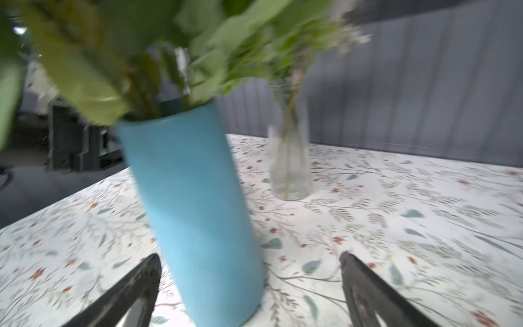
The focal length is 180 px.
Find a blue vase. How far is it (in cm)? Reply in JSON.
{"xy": [177, 151], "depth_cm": 11.9}
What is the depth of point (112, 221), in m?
0.376
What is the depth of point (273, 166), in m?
0.352
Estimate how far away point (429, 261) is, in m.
0.225
